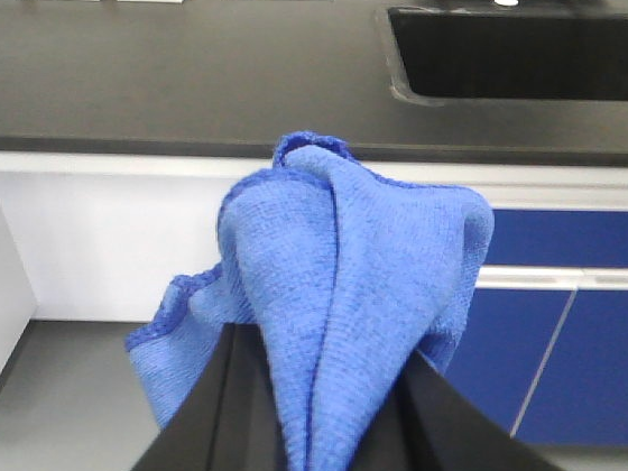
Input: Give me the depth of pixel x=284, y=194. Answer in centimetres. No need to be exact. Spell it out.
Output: eleven centimetres
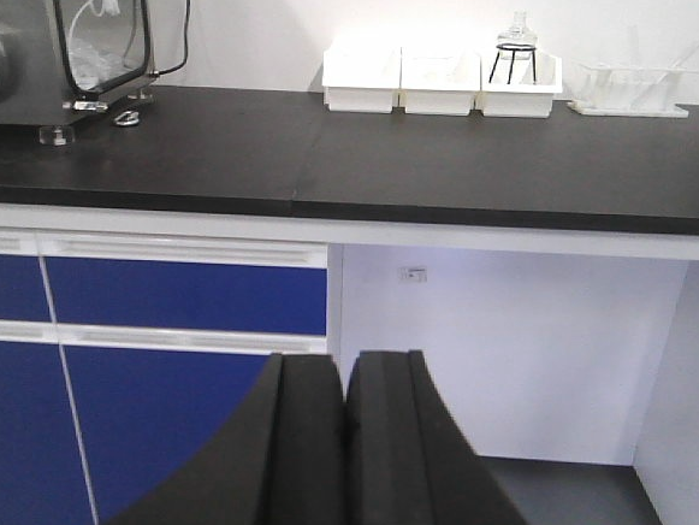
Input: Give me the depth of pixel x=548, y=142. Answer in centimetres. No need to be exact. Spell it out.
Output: one hundred one centimetres
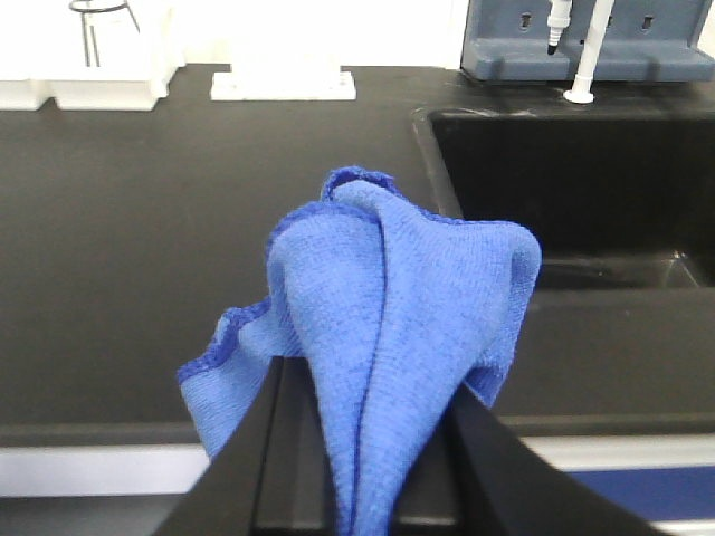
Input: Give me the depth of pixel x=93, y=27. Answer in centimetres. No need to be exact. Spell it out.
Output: seventy-seven centimetres
